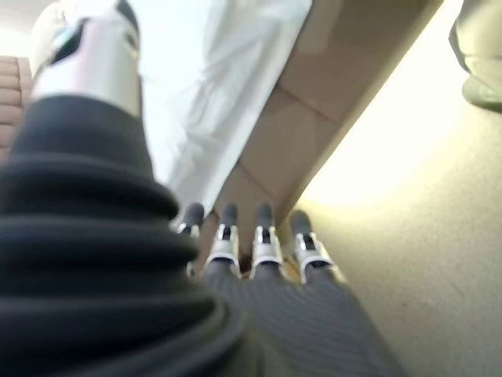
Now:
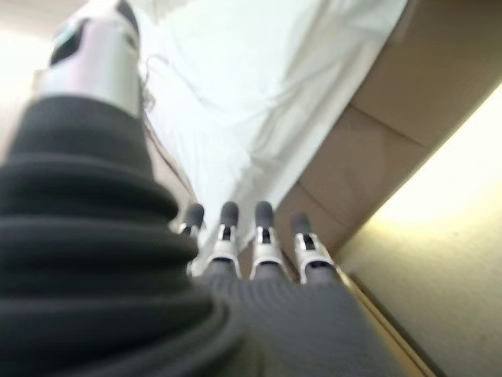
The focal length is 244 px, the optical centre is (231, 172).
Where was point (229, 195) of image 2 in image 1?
[170, 173]
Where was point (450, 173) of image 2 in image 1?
[371, 152]
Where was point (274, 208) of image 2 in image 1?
[219, 190]
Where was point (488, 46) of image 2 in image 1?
[381, 25]
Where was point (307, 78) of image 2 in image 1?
[233, 54]
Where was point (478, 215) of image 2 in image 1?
[393, 190]
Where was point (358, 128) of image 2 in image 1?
[285, 107]
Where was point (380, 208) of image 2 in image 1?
[306, 182]
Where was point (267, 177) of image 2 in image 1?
[206, 156]
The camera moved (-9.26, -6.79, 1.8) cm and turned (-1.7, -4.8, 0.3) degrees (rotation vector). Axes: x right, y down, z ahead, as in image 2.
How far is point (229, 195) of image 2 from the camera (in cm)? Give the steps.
Match in image 1: (170, 173)
Lens distortion: small
Corrected for the turn = (170, 173) rotated by (1.7, 4.8, -0.3) degrees = (191, 166)
Shift in x = 191 - 229 = -38 px
Pixels from centre = 191 - 231 = -40 px
Depth = (focal length × move right - pixels from centre × move ahead) / shift = (244 × (-9.26) - (-40) × 1.8) / (-38) = (-2259.44 - (-72)) / (-38) = -2187.44 / (-38) = 57.6 cm
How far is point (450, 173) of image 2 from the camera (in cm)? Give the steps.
Match in image 1: (371, 152)
Lens distortion: too large to triangulate
Estimated depth ≈ 54.4 cm
